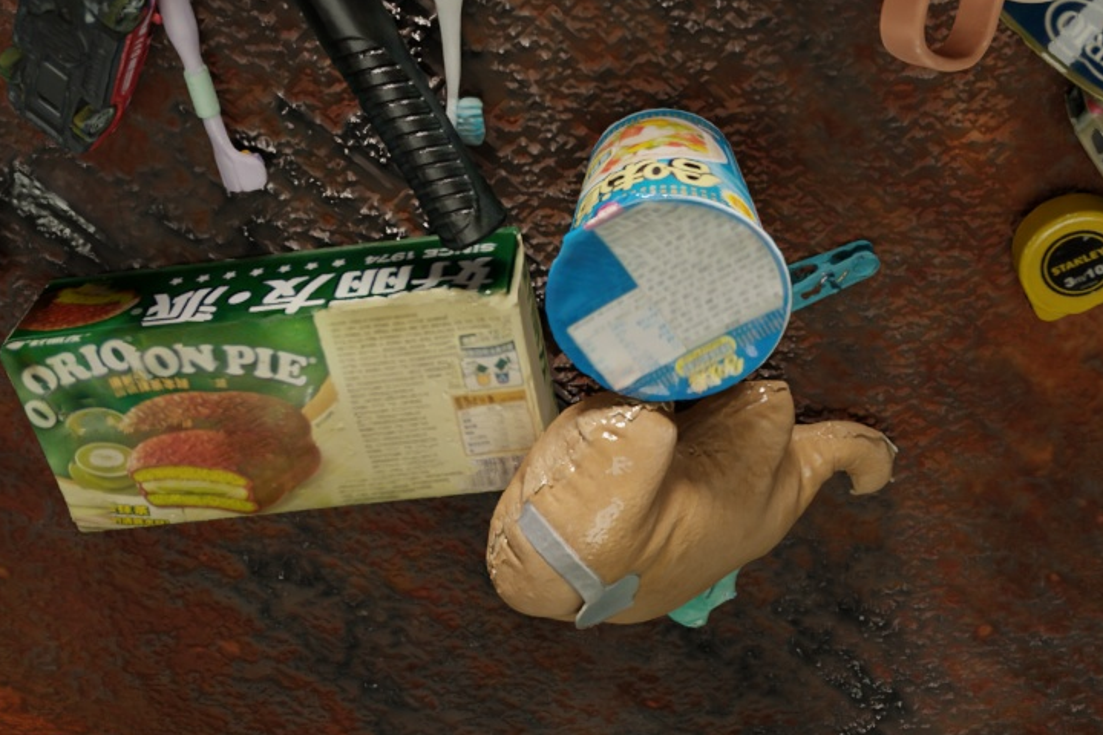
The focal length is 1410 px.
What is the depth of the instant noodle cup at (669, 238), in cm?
60.3
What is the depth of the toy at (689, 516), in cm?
67.3
